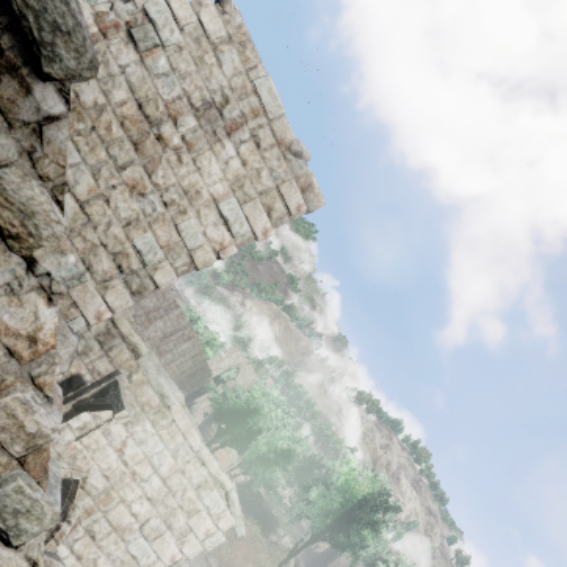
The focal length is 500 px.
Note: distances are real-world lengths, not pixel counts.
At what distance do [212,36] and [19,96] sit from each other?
6.04 meters

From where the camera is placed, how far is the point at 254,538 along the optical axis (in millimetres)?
42910

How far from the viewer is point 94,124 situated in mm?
9132

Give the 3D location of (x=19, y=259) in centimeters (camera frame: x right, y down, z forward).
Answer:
(-219, -20, 463)

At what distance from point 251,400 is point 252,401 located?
0.23 m

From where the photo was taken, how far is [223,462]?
2667 inches

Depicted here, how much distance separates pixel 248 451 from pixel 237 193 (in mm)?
41642

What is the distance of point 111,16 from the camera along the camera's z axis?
906 centimetres

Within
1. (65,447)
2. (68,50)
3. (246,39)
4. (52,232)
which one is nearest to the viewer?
(68,50)

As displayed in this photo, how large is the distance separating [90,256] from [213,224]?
7.21 feet

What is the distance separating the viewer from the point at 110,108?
9176 mm

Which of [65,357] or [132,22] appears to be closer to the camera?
[65,357]

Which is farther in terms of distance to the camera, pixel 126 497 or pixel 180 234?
pixel 126 497

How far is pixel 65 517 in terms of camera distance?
1065 cm

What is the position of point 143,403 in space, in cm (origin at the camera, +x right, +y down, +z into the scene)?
(-284, 250, 1090)

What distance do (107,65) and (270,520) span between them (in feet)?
179

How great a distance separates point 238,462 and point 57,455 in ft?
134

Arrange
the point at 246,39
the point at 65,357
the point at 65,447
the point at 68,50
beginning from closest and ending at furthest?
the point at 68,50, the point at 65,357, the point at 246,39, the point at 65,447

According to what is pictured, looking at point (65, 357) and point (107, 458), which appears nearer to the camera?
point (65, 357)

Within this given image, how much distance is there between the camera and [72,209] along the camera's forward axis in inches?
360

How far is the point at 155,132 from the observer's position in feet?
30.9

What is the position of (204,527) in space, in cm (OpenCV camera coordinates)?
(-171, 548, 1151)

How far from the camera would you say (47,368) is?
4.92 m
